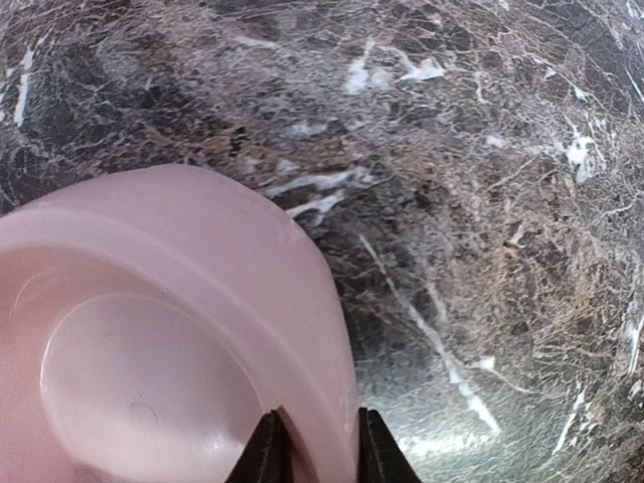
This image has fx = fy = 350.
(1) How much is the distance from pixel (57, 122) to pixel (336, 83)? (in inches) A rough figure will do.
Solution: The distance is about 5 inches.
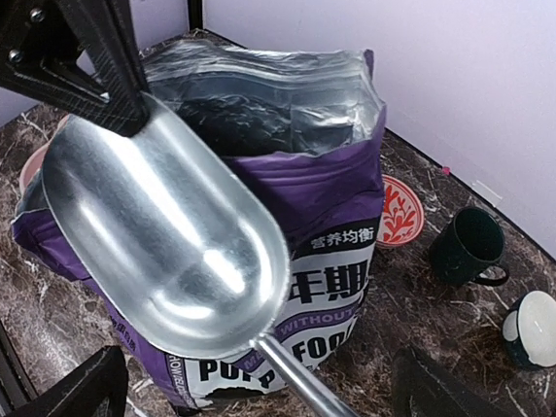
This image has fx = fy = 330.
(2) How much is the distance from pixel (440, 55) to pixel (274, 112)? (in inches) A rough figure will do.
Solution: The distance is about 17 inches.
